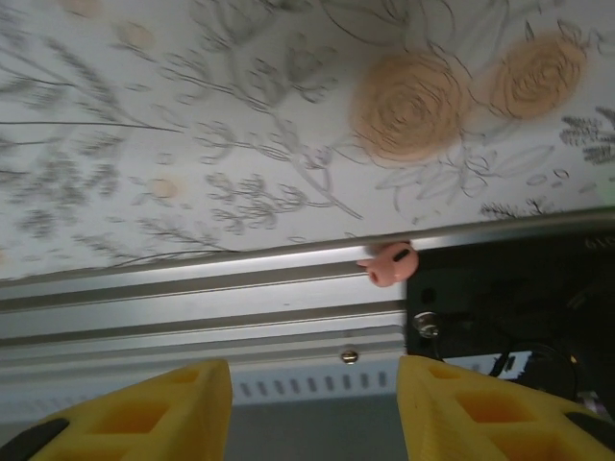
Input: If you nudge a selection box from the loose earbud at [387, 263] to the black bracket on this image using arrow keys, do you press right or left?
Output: right
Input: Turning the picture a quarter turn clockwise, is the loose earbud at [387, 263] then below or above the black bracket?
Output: above
